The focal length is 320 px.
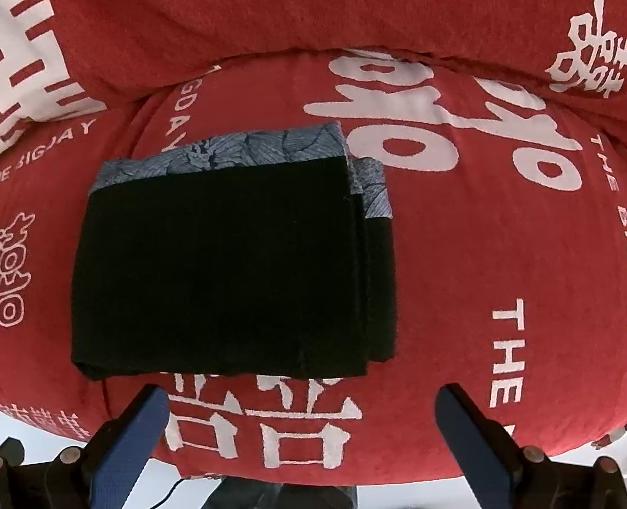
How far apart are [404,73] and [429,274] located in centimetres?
26.0

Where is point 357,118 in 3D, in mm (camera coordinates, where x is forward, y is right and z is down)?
(326, 49, -151)

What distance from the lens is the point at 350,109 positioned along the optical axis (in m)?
0.331

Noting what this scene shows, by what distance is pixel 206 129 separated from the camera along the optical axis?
1.118 feet

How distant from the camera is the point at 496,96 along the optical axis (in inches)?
13.04

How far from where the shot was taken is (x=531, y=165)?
11.89 inches

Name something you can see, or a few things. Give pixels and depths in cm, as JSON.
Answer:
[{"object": "red sofa", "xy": [515, 265], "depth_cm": 27.0}]

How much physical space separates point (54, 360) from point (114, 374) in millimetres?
137

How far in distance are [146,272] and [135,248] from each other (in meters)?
0.025

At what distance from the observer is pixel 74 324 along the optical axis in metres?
0.225

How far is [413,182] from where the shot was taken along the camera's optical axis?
0.977 ft

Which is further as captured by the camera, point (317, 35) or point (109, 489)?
point (317, 35)

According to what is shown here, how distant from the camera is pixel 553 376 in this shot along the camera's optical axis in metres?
0.246

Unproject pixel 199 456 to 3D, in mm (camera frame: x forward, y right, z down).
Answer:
(271, -121, 211)

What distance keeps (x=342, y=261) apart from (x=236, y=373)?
4.28 inches

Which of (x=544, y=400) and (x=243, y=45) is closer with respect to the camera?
(x=544, y=400)

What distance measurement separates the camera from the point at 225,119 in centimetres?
34.2

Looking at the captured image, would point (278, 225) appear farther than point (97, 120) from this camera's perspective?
No
